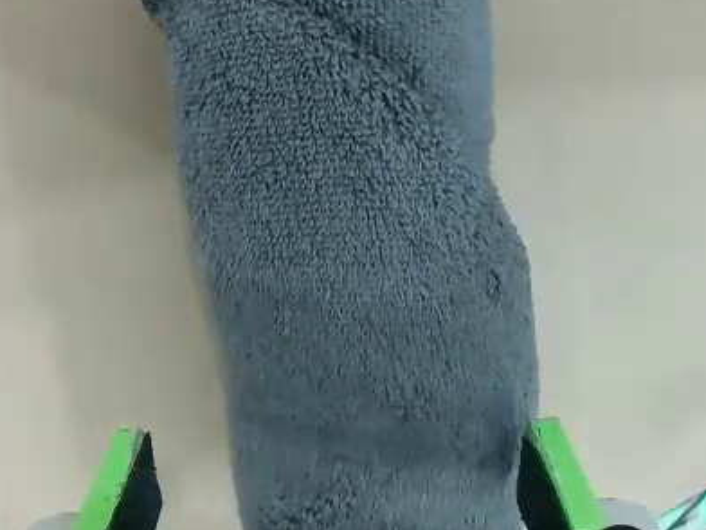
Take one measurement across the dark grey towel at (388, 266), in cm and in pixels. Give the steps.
Actual size ≈ 7.7 cm
Endpoints: (206, 293), (525, 246)
Size in pixels = √((525 − 206)² + (293 − 246)²) = 322 px
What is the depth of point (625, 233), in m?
0.254
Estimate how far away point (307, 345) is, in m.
0.141
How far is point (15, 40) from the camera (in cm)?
16.6
